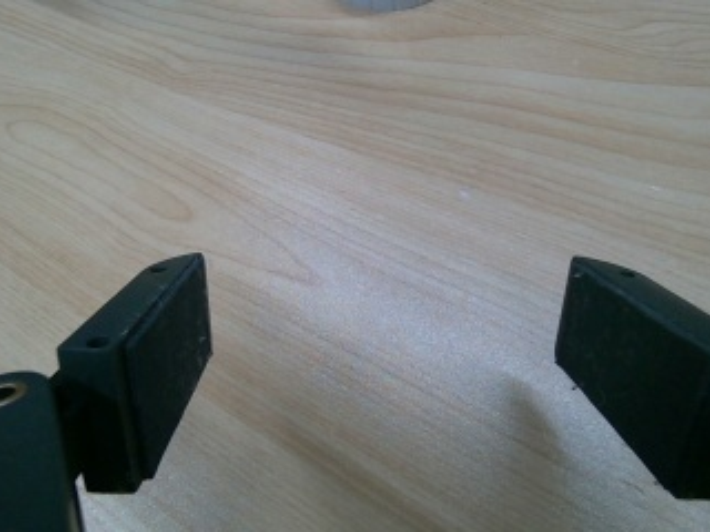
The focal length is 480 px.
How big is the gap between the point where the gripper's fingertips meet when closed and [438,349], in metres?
0.023

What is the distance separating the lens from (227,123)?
0.178 meters

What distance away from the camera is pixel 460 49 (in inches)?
7.44

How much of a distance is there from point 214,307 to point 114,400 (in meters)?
0.071

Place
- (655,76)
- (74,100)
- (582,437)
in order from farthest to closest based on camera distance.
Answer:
(74,100)
(655,76)
(582,437)

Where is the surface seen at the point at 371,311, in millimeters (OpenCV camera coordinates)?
(4, 12, 130)

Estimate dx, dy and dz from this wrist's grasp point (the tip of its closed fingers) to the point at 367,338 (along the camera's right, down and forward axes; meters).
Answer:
(-0.003, 0.012, 0.013)

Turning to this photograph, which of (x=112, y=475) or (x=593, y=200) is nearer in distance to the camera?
(x=112, y=475)

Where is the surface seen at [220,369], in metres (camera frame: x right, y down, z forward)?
(-0.035, 0.027, 0.124)

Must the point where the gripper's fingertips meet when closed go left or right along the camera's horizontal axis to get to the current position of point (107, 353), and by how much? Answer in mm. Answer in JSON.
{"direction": "left", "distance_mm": 39}

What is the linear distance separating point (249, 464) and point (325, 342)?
0.034 metres

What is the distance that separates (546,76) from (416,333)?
0.113 m

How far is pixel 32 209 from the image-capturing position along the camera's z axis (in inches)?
6.41

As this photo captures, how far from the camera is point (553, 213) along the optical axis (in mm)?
142

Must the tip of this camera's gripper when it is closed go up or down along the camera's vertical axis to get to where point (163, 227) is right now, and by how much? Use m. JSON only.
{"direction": "up", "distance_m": 0.019}

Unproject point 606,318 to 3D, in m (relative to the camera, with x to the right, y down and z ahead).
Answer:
(0.043, 0.009, 0.084)

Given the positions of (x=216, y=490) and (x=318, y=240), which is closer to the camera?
(x=216, y=490)

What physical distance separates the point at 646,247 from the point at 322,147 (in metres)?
0.103

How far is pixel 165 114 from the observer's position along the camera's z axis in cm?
18.5

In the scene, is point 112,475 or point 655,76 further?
point 655,76

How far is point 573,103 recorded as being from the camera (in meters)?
0.166

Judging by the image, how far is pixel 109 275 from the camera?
144 mm

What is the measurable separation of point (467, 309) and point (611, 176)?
0.214ft

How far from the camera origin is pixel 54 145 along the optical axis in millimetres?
181

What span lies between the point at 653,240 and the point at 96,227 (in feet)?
0.551

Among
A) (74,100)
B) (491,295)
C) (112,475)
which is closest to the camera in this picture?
(112,475)

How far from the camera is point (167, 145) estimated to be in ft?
0.572
